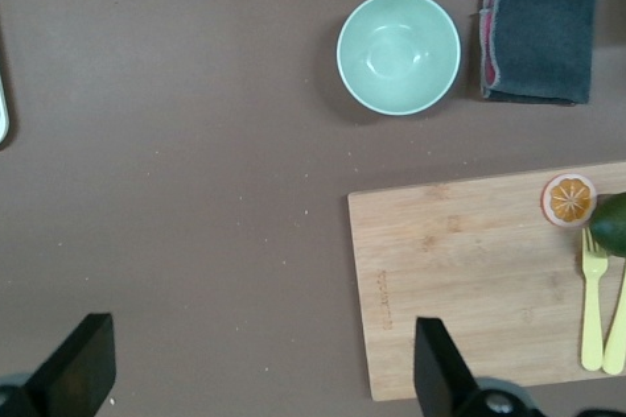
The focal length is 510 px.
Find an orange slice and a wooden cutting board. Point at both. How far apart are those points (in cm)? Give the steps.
Orange slice: pixel (568, 201), depth ≈ 54.1 cm
Wooden cutting board: pixel (468, 254), depth ≈ 55.5 cm
Gap across the image ≈ 11.9 cm
Depth gap = 55.5 − 54.1 = 1.4 cm
Straight-line distance = √(gap across the image² + depth gap²) = √(11.9² + 1.4²) = 12.0 cm
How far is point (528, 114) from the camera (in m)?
0.551
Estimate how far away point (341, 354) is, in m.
0.583
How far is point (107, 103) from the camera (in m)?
0.569
